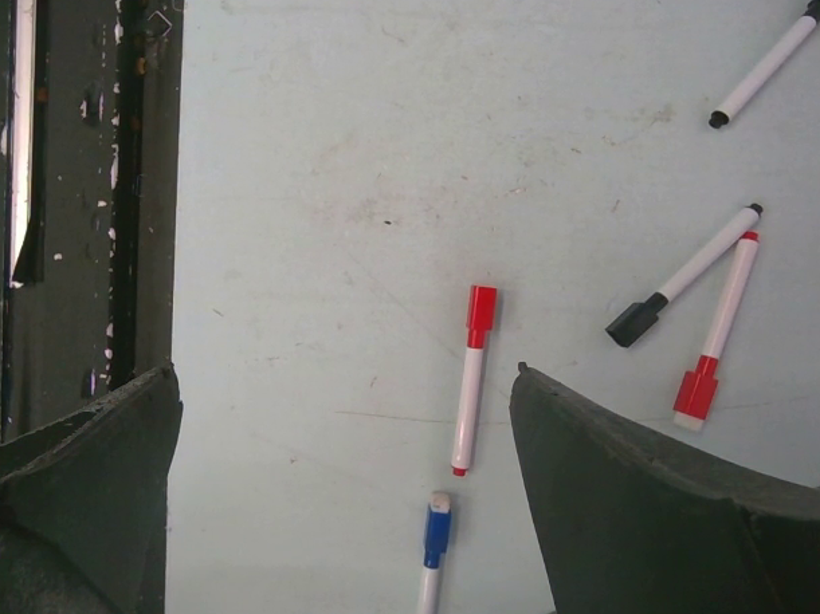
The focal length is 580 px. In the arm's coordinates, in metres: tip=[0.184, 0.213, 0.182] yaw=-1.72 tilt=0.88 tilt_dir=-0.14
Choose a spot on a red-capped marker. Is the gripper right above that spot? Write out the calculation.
Red-capped marker: at (481, 304)
Spot straight below the gripper: (349, 337)
Offset right in the picture ≈ 0.070 m
Offset up in the picture ≈ 0.019 m
Picture right, in the arm's axes = (cos(yaw), sin(yaw)) = (cos(-1.72), sin(-1.72)) = (-0.149, -0.989)
Picture up, in the arm's axes = (-sin(yaw), cos(yaw)) = (0.989, -0.149)
Move = offset right × picture right + offset up × picture up = 0.070 × (-0.149, -0.989) + 0.019 × (0.989, -0.149) = (0.008, -0.072) m
Goal = tip + move = (0.184, 0.213) + (0.008, -0.072) = (0.192, 0.141) m
Distance to move = √(0.008² + (-0.072)²) = 0.072 m
Lined up (within 0.02 m)? 0.072 ≥ 0.02, so no
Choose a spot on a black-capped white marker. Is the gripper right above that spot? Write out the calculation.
Black-capped white marker: at (635, 319)
Spot straight below the gripper: (349, 337)
Offset right in the picture ≈ 0.153 m
Offset up in the picture ≈ 0.011 m
Picture right, in the arm's axes = (cos(yaw), sin(yaw)) = (cos(-1.72), sin(-1.72)) = (-0.149, -0.989)
Picture up, in the arm's axes = (-sin(yaw), cos(yaw)) = (0.989, -0.149)
Move = offset right × picture right + offset up × picture up = 0.153 × (-0.149, -0.989) + 0.011 × (0.989, -0.149) = (-0.012, -0.153) m
Goal = tip + move = (0.184, 0.213) + (-0.012, -0.153) = (0.172, 0.060) m
Distance to move = √((-0.012)² + (-0.153)²) = 0.153 m
Lined up (within 0.02 m)? 0.153 ≥ 0.02, so no
